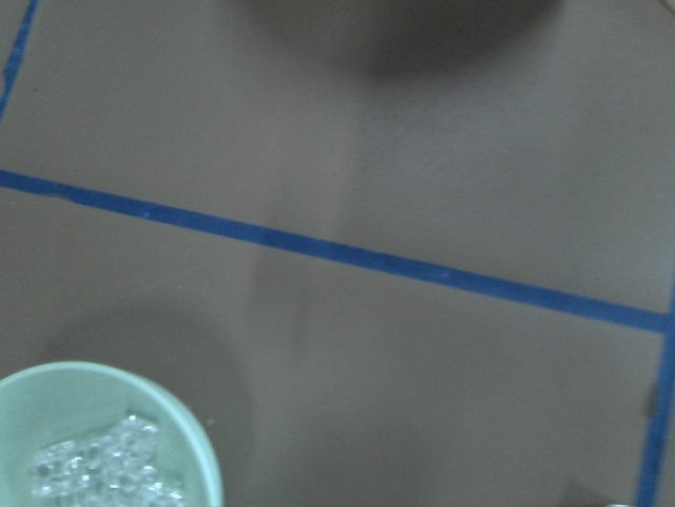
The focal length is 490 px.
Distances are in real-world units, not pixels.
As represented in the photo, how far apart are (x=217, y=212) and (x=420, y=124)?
0.408 feet

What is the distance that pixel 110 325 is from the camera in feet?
0.886

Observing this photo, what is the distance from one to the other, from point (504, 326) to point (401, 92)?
0.463ft

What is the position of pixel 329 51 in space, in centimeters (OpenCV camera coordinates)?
(-0.5, -11.7, 28.4)

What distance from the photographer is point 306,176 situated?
0.274m

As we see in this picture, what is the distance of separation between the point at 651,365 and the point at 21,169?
1.196 ft

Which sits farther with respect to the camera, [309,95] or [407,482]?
[309,95]

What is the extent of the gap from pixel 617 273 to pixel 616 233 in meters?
0.021

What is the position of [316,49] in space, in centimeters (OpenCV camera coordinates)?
(-1.3, -11.8, 28.5)

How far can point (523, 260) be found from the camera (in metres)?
0.258

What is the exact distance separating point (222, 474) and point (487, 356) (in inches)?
5.95

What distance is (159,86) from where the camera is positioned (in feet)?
0.950

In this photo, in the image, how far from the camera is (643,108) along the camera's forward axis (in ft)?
0.870

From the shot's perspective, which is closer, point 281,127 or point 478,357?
point 478,357

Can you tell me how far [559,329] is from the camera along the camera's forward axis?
9.91 inches

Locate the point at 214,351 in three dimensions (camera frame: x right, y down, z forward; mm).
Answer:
(-67, 54, 264)

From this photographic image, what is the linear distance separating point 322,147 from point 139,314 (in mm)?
138

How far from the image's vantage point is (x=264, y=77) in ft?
0.935

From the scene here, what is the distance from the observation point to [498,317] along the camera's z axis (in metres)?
0.255

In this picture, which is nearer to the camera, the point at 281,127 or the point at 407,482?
the point at 407,482

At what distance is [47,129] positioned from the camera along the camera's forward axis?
0.955ft
